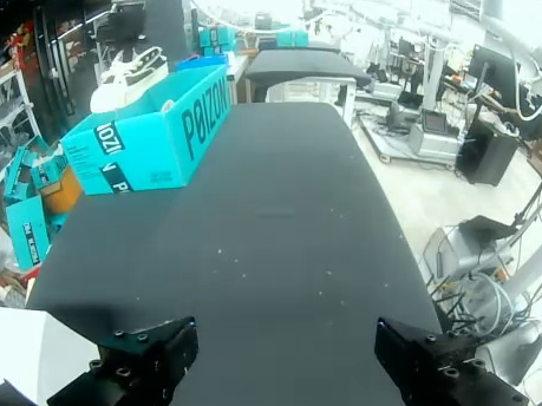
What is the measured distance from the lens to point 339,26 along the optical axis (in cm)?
286.8

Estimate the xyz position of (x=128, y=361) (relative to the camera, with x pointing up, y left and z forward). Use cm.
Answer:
(-4.8, 4.6, 5.7)

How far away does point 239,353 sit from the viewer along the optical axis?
242 millimetres

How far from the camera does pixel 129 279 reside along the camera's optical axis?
320mm

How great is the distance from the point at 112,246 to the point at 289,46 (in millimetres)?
2854

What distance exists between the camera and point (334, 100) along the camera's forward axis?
141.5cm

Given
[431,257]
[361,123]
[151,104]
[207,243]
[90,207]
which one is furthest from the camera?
[361,123]

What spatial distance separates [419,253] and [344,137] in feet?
2.775

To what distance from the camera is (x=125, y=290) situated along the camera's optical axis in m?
0.304

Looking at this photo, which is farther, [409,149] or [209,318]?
[409,149]

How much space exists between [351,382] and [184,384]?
0.607ft

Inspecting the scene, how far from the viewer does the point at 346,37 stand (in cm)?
294.5

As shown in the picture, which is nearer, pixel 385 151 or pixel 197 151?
pixel 197 151

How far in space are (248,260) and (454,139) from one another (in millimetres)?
1902

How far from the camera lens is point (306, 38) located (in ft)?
7.943

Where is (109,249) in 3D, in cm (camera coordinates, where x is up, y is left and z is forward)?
(-7.2, 28.0, 36.1)

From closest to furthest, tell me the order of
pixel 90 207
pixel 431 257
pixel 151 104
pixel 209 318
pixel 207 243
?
1. pixel 209 318
2. pixel 207 243
3. pixel 90 207
4. pixel 151 104
5. pixel 431 257

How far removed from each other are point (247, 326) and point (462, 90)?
2.367 meters

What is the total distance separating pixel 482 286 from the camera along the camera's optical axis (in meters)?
0.665

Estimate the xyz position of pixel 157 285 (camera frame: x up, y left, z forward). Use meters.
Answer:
(-0.111, 0.161, 0.312)

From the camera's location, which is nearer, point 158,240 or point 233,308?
point 233,308

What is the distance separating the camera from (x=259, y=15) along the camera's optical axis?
9.118 ft

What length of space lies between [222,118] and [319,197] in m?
0.404
